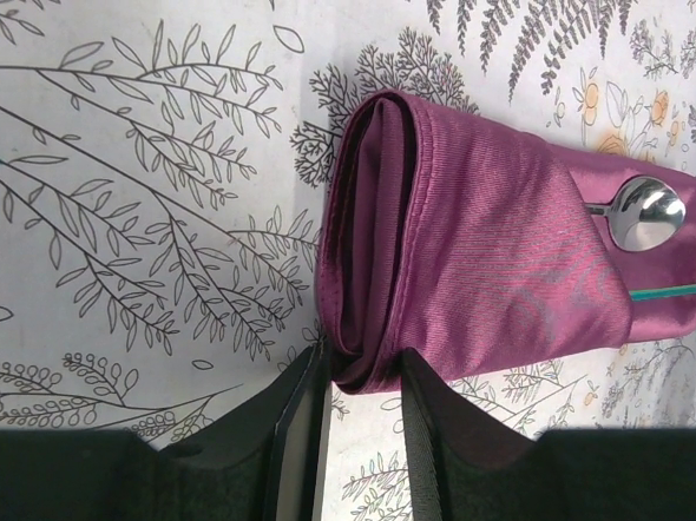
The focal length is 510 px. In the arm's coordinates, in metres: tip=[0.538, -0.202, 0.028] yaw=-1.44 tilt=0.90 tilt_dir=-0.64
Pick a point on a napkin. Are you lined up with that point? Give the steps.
Napkin: at (468, 274)
Spot straight below the gripper: (361, 352)
Error right in the picture: about 0.036 m
Error up in the picture: about 0.019 m
Picture right, in the arm's axes = (cos(yaw), sin(yaw)) = (cos(-1.44), sin(-1.44)) = (0.130, -0.991)
Picture up, in the arm's axes = (-sin(yaw), cos(yaw)) = (0.991, 0.130)
Move = error right * picture right + error up * picture up = 0.036 * (0.130, -0.991) + 0.019 * (0.991, 0.130) = (0.024, -0.033) m
New position = tip + move = (0.538, -0.202) + (0.024, -0.033) = (0.562, -0.235) m
Distance to move = sqrt(0.024^2 + (-0.033)^2) = 0.041 m
Lined up (within 0.02 m)? 0.041 >= 0.02, so no
